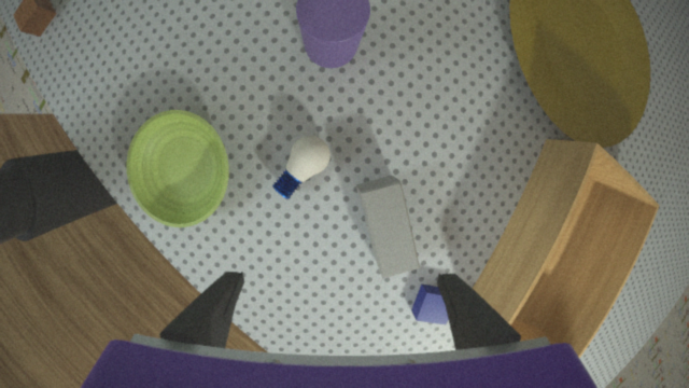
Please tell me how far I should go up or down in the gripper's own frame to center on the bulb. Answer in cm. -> up 1.3 centimetres
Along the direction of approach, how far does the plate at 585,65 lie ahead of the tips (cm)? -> 17.0 centimetres
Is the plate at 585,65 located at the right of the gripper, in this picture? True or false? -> true
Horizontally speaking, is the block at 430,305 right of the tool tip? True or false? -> true
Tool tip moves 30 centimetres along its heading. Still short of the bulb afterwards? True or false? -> false
